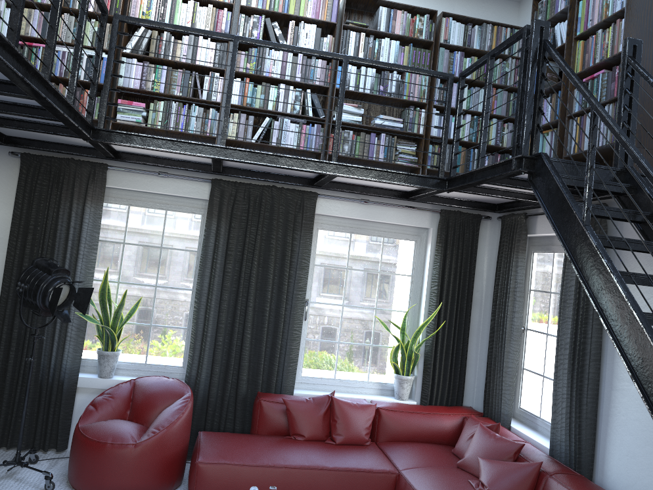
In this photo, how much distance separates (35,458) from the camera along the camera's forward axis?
4482 mm

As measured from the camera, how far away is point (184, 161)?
4995 millimetres

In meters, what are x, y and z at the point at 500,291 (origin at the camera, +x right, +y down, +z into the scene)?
(1.54, 0.41, 5.16)

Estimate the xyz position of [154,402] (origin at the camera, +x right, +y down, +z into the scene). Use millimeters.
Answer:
(-1316, 1199, 4488)

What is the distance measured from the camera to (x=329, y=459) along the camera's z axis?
14.1ft

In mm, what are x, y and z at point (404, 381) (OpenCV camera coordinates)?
(704, 1230, 5327)

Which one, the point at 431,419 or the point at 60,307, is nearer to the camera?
the point at 60,307

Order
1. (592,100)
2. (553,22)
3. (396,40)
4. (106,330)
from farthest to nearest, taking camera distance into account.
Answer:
1. (396,40)
2. (106,330)
3. (553,22)
4. (592,100)

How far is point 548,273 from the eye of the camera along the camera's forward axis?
4.93 metres

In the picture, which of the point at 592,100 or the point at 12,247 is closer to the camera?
the point at 592,100

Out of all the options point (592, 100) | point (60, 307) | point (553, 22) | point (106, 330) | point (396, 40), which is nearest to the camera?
point (592, 100)

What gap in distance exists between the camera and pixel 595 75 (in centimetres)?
389

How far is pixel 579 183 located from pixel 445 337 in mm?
2383

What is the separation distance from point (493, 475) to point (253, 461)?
5.30 ft

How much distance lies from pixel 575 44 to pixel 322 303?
9.74ft

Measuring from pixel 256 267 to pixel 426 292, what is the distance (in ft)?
5.25

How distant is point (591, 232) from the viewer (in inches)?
111

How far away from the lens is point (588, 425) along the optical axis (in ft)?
12.8

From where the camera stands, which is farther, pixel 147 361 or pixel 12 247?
pixel 147 361

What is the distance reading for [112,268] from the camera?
507cm

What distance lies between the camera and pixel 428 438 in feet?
16.3

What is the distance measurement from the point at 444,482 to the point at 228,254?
8.00ft

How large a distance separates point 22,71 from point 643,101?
3503 mm
